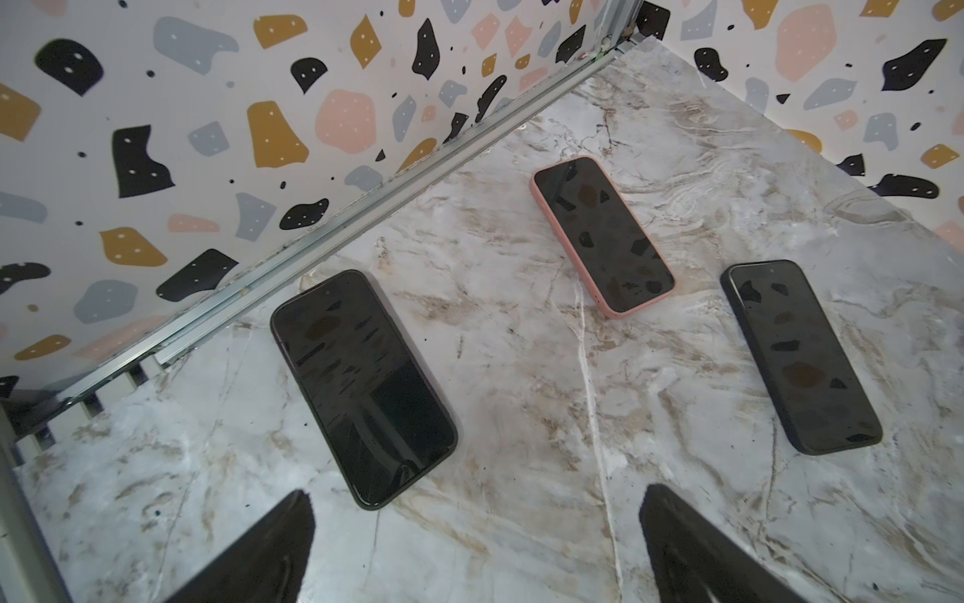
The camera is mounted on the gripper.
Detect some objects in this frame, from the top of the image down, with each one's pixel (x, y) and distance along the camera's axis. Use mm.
1. pink smartphone: [619, 266]; 289 mm
2. black smartphone: [822, 407]; 259 mm
3. black smartphone: [384, 424]; 228 mm

